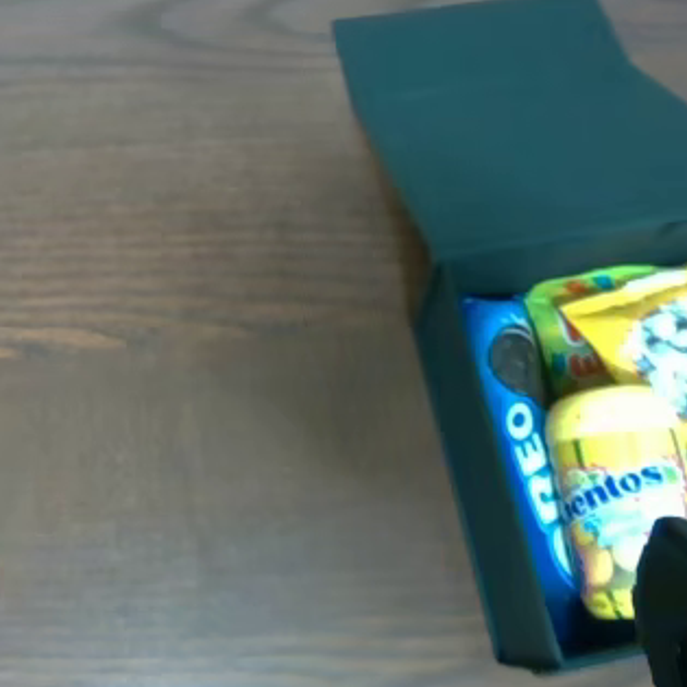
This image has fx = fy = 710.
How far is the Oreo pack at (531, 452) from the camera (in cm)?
32.8
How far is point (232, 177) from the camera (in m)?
0.45
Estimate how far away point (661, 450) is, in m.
0.30
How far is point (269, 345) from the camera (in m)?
0.41
